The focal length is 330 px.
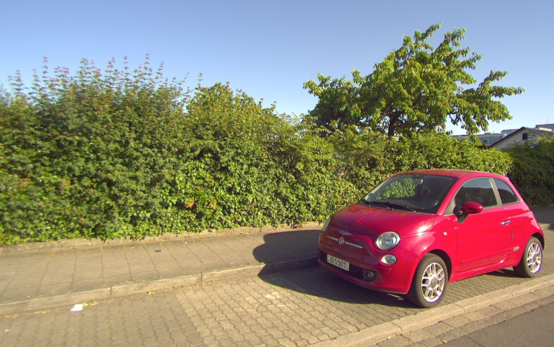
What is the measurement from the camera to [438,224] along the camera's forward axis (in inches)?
147

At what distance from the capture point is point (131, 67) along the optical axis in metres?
5.83

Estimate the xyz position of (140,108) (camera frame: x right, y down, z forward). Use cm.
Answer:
(-231, -106, 569)

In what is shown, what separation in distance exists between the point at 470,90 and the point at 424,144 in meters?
3.21

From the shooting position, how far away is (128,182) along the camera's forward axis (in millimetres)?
5461

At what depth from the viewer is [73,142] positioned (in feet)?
17.0

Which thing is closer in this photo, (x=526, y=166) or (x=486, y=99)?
(x=486, y=99)

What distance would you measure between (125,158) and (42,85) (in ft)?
5.28

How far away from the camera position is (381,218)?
3727mm

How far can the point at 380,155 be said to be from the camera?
820cm

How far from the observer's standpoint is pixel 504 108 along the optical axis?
1057 cm

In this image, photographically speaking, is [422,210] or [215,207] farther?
[215,207]

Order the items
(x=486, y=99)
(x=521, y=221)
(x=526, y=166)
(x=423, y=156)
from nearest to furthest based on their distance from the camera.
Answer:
(x=521, y=221), (x=423, y=156), (x=486, y=99), (x=526, y=166)

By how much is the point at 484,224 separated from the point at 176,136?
4.88m

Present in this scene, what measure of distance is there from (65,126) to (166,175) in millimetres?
1635

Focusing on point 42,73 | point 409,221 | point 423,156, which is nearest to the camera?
point 409,221

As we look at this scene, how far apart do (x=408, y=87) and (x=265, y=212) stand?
5.86 metres

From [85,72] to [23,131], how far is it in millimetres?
1410

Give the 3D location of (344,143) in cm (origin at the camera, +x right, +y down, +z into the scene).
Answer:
(167, -71, 817)

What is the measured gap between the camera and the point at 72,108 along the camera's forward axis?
529cm

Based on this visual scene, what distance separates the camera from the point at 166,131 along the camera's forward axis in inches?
227

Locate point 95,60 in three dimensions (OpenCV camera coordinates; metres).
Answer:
(-3.03, -1.81, 5.62)

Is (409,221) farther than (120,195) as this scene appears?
No
